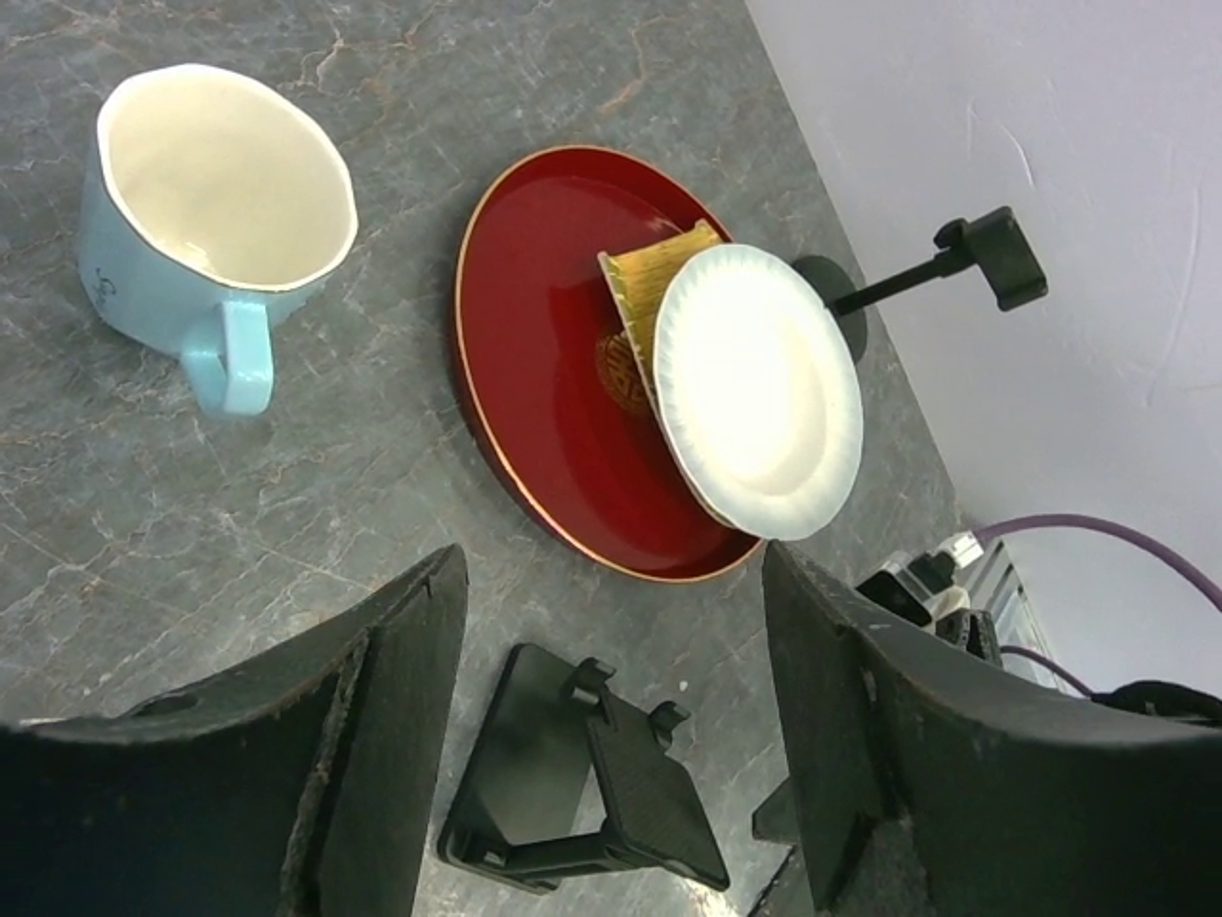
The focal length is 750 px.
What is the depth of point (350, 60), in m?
0.43
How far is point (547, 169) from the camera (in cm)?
49.1
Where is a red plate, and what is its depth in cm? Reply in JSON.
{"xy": [558, 409], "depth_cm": 46.7}
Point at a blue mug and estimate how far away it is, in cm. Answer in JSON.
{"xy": [218, 205], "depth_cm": 30.5}
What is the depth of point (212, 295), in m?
0.25
